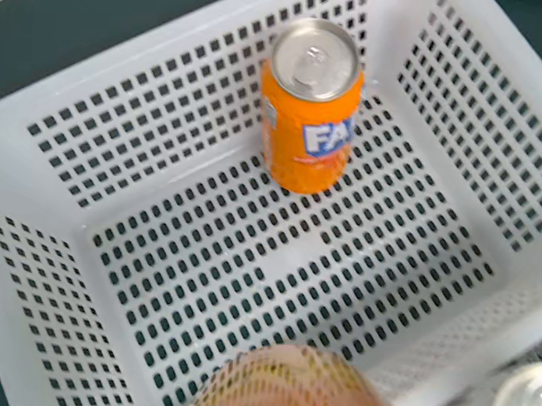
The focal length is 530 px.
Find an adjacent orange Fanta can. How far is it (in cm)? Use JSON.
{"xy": [311, 75], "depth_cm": 30.1}
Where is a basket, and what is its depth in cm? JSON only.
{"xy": [143, 258], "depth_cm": 38.7}
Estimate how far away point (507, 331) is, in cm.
27.6
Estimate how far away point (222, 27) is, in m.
0.335
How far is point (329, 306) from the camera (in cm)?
38.1
